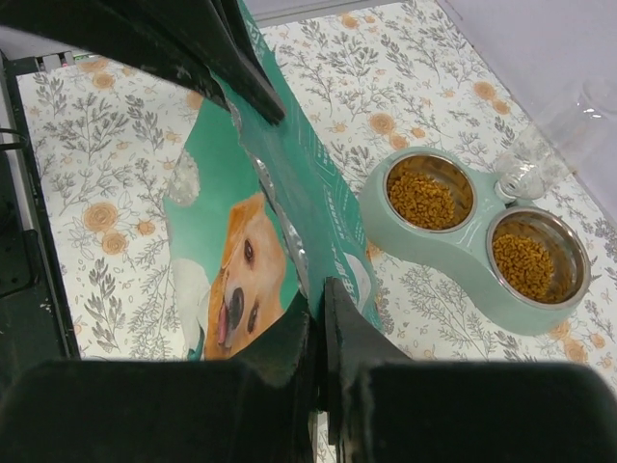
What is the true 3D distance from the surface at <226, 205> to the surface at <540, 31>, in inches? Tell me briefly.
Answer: roughly 24.1 in
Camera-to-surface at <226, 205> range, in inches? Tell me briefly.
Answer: 9.9 in, roughly.
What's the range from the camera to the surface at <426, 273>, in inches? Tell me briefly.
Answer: Approximately 20.5 in.
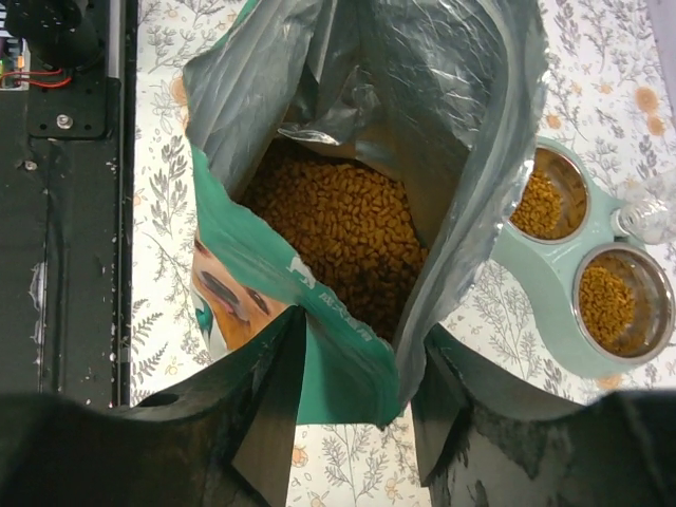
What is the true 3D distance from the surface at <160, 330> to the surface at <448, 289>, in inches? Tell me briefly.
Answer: roughly 15.5 in
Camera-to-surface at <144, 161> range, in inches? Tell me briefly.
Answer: 18.9 in, roughly.
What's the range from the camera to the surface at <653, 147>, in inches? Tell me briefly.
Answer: Approximately 23.9 in.
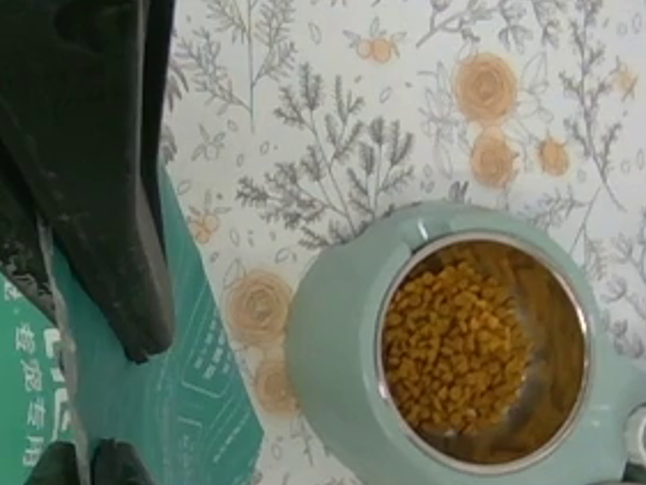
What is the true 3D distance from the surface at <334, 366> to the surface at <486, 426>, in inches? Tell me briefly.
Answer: roughly 3.7 in
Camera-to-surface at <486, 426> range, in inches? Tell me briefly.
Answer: 21.1 in, roughly.
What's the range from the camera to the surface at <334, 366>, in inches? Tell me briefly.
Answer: Approximately 19.6 in.
